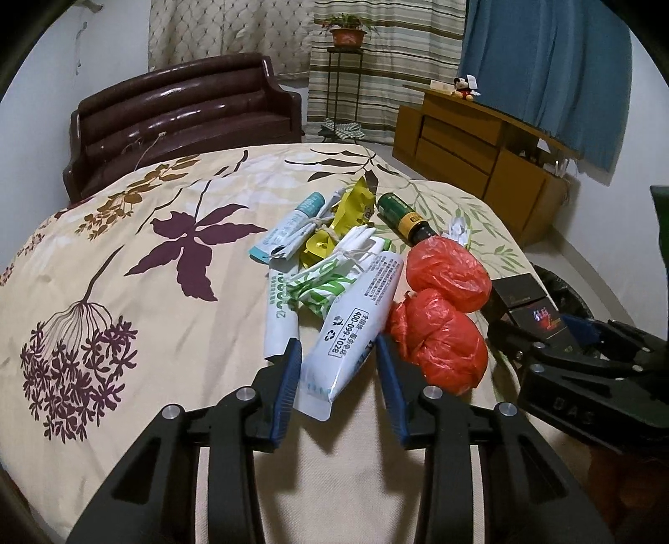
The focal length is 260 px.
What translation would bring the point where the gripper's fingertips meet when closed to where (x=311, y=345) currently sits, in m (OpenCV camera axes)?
(-0.015, 0.002, 0.013)

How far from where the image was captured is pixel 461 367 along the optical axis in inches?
4.03

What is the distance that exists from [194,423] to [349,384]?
8.4cm

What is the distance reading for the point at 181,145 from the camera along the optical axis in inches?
50.68

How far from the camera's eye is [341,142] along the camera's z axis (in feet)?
7.096

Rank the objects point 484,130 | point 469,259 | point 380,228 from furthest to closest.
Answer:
1. point 484,130
2. point 380,228
3. point 469,259

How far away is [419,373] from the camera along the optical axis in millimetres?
90

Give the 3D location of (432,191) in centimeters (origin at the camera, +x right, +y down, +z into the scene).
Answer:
(11.7, -11.2, 29.1)

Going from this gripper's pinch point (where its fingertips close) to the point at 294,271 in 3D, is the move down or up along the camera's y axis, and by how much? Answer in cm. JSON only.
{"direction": "up", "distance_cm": 4.2}

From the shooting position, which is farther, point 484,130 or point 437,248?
point 484,130

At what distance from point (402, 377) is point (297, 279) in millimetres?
82

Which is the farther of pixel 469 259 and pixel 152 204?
pixel 152 204

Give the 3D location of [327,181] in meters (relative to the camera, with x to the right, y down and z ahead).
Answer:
(-0.013, -0.116, 0.282)

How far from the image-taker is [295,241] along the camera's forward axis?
0.180 m

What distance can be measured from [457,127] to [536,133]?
56.6cm

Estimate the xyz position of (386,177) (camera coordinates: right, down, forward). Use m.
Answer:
(0.065, -0.142, 0.325)

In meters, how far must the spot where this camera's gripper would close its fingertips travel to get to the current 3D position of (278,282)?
0.059

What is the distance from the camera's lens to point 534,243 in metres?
1.321

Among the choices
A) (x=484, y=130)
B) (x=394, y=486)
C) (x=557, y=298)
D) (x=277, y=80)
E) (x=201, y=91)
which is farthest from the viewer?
(x=277, y=80)

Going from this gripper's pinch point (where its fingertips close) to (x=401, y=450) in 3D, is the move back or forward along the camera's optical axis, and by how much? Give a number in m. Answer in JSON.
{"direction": "back", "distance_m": 0.026}

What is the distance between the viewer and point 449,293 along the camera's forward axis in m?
0.119

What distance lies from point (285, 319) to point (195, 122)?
223.4 cm

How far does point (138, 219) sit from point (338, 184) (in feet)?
0.782

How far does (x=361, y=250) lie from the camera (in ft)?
0.546

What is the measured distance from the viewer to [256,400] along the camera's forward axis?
7.3cm

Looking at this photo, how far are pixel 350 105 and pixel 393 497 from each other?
252.5 centimetres
